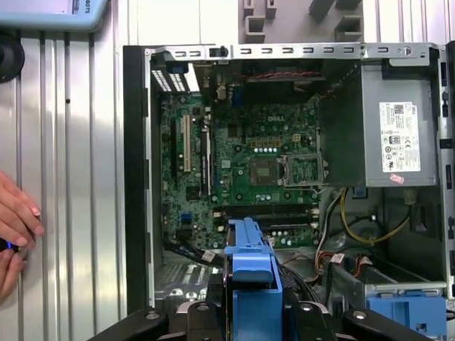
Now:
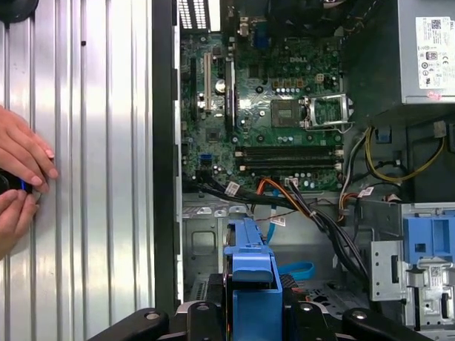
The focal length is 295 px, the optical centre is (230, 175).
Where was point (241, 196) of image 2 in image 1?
[218, 260]
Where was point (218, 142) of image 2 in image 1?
[198, 201]
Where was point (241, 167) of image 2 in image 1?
[220, 228]
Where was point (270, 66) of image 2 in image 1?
[248, 125]
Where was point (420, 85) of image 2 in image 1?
[383, 169]
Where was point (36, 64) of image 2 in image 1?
[22, 123]
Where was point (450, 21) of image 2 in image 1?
[412, 106]
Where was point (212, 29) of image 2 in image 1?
[191, 90]
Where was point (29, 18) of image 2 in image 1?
[15, 78]
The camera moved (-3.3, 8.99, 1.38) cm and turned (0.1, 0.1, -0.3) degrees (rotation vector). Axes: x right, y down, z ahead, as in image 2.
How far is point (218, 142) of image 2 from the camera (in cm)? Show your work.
Match in image 1: (198, 201)
Lens distortion: small
With the camera's turn undone = (198, 201) rotated by (-0.1, -0.1, 0.3) degrees = (197, 201)
Parallax in y = 201 - 142 = 59 px
Pixels from centre = 201 - 175 = 26 px
Depth = (focal length * move down - pixels from centre * move ahead) / parallax = (295 * 8.99 - 26 * 1.38) / 59 = (2652.05 - 35.88) / 59 = 2616.17 / 59 = 44.3 cm
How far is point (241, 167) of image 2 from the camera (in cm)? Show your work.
Match in image 1: (220, 228)
Lens distortion: small
With the camera's turn undone = (220, 228) rotated by (-0.1, -0.1, 0.3) degrees = (219, 228)
Parallax in y = 228 - 167 = 61 px
Pixels from centre = 228 - 175 = 53 px
Depth = (focal length * move down - pixels from centre * move ahead) / parallax = (295 * 8.99 - 53 * 1.38) / 61 = (2652.05 - 73.14) / 61 = 2578.91 / 61 = 42.3 cm
